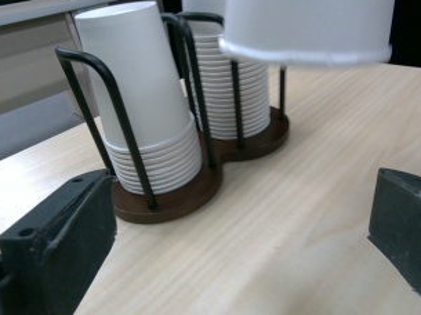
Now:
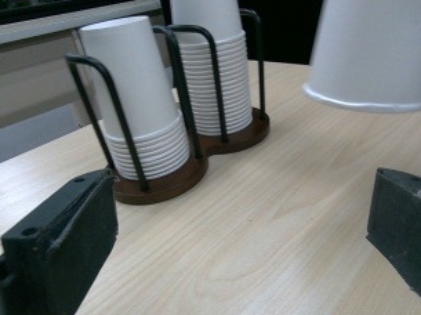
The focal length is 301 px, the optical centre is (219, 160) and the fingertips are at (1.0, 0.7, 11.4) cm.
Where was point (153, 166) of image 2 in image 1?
[162, 179]
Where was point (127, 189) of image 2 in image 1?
[132, 207]
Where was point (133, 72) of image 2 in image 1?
[138, 71]
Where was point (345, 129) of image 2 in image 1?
[376, 132]
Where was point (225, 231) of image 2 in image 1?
[250, 261]
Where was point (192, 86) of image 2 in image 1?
[207, 84]
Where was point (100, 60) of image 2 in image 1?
[98, 56]
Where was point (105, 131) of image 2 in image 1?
[106, 139]
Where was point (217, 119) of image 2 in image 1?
[233, 121]
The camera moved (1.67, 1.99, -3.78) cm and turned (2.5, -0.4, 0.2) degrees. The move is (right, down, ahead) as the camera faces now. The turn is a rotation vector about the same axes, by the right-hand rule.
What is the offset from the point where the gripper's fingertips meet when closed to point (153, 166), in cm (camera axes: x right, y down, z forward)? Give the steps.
In image 1: (162, 179)
Lens distortion: small
Corrected for the turn = (162, 179) rotated by (-2.5, 0.4, -0.2) degrees = (164, 192)
Shift in y = 192 − 166 = 26 px
Pixels from centre = 192 − 160 = 32 px
Depth = (focal length × move down − pixels from centre × move ahead) / shift = (301 × 1.99 − 32 × (-3.78)) / 26 = (598.99 − (-120.96)) / 26 = 719.95 / 26 = 27.7 cm
Right of the camera = (x − centre x) × depth / focal length = (153 − 219) × 27.7 / 301 = -6.1 cm
Down from the camera = (y − centre y) × depth / focal length = (166 − 160) × 27.7 / 301 = 0.6 cm
From the fingertips = (right, down, depth) − fingertips = (-6.1, 0.6, 27.7) − (1.0, 0.7, 11.4) = (-7.1, -0.1, 16.3) cm
Between the fingers? no
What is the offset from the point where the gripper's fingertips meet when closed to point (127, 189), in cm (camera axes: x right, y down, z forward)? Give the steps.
In image 1: (132, 207)
Lens distortion: small
Corrected for the turn = (132, 207) rotated by (-2.5, 0.4, -0.2) degrees = (134, 221)
Shift in y = 221 − 189 = 32 px
Pixels from centre = 221 − 160 = 61 px
Depth = (focal length × move down − pixels from centre × move ahead) / shift = (301 × 1.99 − 61 × (-3.78)) / 32 = (598.99 − (-230.58)) / 32 = 829.57 / 32 = 25.9 cm
Right of the camera = (x − centre x) × depth / focal length = (127 − 219) × 25.9 / 301 = -7.9 cm
Down from the camera = (y − centre y) × depth / focal length = (189 − 160) × 25.9 / 301 = 2.5 cm
From the fingertips = (right, down, depth) − fingertips = (-7.9, 2.5, 25.9) − (1.0, 0.7, 11.4) = (-8.9, 1.8, 14.5) cm
Between the fingers? no
